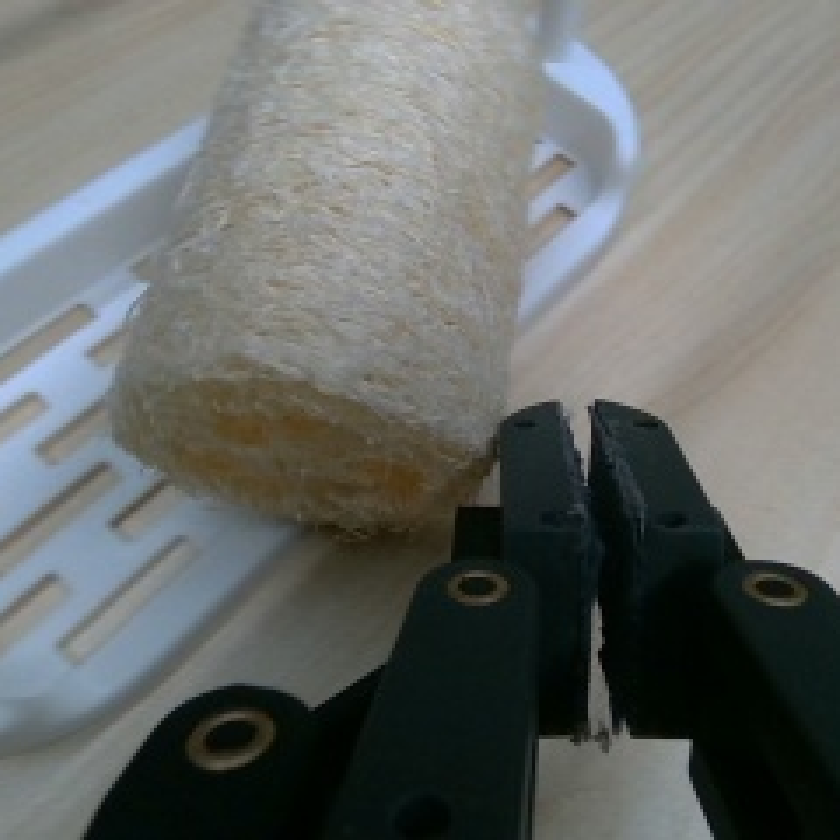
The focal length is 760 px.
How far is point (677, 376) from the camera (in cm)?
14.2
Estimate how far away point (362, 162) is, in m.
0.099
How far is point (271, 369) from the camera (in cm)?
8.6
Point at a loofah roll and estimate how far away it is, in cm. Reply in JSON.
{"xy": [306, 393], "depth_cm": 8.8}
